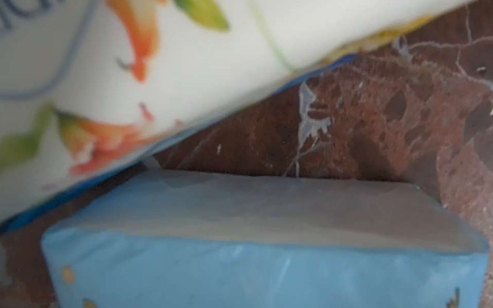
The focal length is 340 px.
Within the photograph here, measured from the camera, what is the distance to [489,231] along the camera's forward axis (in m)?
0.11

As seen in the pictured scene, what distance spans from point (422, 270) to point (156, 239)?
0.05 metres

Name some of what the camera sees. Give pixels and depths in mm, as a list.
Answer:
- floral pack (17, 31): 55 mm

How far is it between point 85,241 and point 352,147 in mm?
84

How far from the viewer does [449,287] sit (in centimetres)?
6.3

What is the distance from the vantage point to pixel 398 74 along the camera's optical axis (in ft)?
0.37

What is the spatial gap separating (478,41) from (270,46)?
0.09 metres

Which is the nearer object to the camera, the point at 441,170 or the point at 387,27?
the point at 387,27

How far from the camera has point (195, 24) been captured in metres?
0.05

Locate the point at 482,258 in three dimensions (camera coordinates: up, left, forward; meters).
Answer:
(-0.020, -0.048, 0.063)

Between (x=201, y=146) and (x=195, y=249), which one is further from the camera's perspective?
(x=201, y=146)

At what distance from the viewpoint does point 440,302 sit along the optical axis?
6.3cm

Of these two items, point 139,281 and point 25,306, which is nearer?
point 139,281

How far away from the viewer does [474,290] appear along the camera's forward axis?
64mm

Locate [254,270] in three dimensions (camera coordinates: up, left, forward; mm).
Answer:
(-22, -2, 67)

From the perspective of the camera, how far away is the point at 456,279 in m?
0.06

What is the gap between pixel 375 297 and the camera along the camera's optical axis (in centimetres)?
6.4
